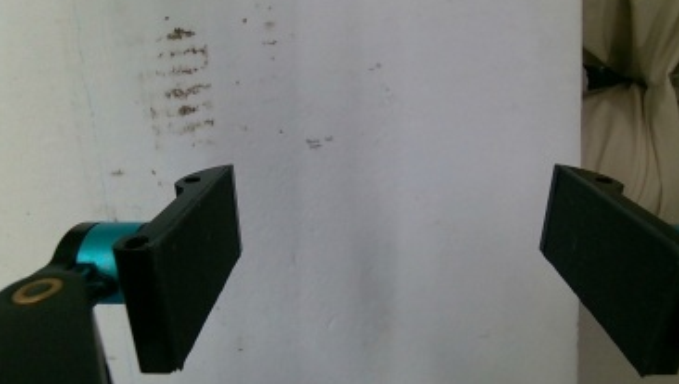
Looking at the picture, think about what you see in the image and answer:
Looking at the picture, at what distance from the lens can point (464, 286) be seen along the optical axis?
0.257 meters

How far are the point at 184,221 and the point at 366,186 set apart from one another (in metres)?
0.179

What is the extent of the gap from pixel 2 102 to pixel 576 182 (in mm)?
316

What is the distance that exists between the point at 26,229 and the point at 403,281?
0.246 meters

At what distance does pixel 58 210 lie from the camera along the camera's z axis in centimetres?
26.5

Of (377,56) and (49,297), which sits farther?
(377,56)

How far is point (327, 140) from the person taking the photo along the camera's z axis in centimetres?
24.7

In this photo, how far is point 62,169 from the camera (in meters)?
0.261

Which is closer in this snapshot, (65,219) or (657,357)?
(657,357)

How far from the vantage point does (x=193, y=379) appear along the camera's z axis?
279 mm

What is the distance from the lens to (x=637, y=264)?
0.075m

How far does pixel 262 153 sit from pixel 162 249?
0.185m

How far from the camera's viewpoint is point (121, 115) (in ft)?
0.829

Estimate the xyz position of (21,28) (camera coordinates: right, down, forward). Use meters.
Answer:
(-0.193, -0.099, 0.249)

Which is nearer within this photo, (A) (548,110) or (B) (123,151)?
(A) (548,110)

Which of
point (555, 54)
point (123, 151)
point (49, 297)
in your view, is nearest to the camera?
point (49, 297)

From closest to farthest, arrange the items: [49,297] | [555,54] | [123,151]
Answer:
1. [49,297]
2. [555,54]
3. [123,151]

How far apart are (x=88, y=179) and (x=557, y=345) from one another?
321 mm

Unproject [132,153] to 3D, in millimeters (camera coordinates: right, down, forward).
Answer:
(-129, -25, 256)

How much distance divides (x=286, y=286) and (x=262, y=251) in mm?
28

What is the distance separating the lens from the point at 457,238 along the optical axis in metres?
0.252

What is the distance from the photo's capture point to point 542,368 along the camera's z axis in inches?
10.35

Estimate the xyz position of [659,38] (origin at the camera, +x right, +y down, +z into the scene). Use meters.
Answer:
(0.276, -0.133, 0.329)
